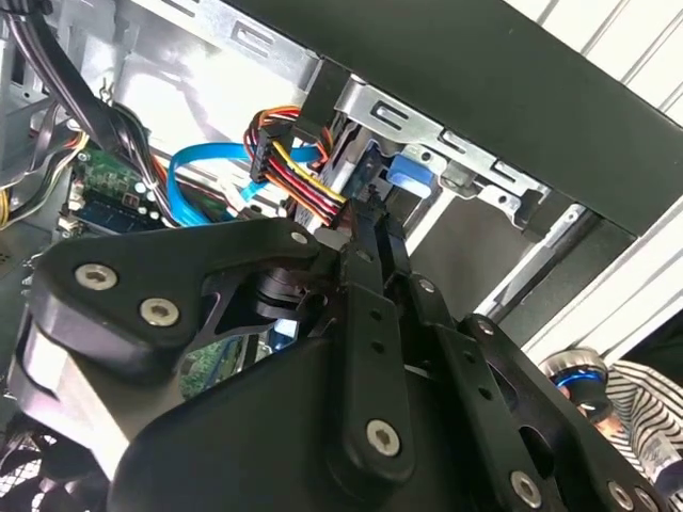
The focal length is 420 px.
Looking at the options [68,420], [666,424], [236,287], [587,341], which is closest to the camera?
[68,420]

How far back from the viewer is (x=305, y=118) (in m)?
0.14

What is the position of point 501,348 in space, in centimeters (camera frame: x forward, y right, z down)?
(11.5, 4.4, 2.6)

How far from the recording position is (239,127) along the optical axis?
306mm

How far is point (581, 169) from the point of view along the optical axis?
14.0cm

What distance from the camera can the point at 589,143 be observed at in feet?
0.44

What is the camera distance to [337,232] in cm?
14.0

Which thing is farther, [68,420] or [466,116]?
[466,116]

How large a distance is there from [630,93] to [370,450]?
132 mm

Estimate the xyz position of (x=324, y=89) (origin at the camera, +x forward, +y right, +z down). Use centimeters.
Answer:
(13.0, -0.5, -5.1)

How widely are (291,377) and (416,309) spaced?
50 mm

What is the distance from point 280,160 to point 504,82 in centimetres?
7.9

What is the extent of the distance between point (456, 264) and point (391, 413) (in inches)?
7.54

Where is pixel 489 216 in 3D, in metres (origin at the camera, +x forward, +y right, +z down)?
(0.234, 0.083, -0.020)

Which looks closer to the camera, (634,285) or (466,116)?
(466,116)

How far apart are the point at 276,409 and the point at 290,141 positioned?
0.11 metres

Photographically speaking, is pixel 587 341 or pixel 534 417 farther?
pixel 587 341

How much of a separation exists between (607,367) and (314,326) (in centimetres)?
45.5

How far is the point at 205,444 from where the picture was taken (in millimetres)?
60

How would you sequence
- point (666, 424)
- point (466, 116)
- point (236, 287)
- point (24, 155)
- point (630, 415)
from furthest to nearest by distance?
point (630, 415) > point (666, 424) > point (24, 155) > point (466, 116) > point (236, 287)

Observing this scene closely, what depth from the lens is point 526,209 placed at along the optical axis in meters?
0.16

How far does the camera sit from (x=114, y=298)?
7.1 cm

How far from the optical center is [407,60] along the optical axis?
4.78 inches
